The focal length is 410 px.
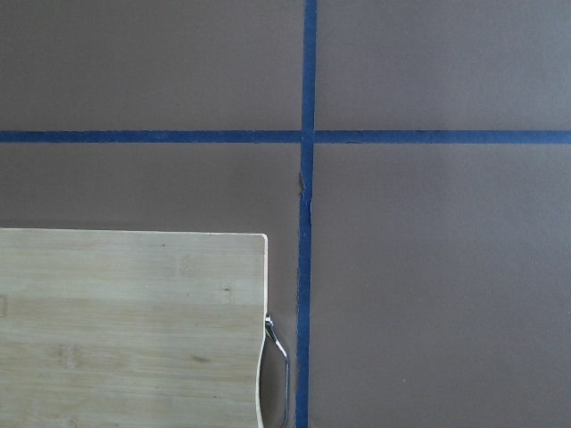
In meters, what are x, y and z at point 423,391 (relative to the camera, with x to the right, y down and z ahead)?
(0.108, 0.142, 0.326)

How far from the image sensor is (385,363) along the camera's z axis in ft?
1.08

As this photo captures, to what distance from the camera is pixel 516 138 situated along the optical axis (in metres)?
0.32

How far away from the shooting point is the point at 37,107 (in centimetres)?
35.3

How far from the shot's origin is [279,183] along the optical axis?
1.102 ft

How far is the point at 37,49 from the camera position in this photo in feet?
1.16

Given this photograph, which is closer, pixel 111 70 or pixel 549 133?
pixel 549 133

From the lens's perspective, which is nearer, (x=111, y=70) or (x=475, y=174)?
(x=475, y=174)

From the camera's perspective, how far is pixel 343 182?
332 millimetres

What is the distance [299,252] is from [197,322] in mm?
97

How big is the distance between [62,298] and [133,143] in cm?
13.9

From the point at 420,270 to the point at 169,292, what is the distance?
200 millimetres

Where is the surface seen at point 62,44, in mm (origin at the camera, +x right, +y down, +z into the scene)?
(-191, -144, 351)

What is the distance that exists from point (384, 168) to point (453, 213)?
6.5cm

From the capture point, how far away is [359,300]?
33.1 cm

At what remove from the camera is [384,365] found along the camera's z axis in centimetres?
32.9

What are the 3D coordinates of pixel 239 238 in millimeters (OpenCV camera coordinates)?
(-37, 20, 325)

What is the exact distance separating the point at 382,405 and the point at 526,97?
0.27 m

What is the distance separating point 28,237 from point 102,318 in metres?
0.09

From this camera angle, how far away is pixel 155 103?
13.57 inches

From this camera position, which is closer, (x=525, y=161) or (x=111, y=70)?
(x=525, y=161)
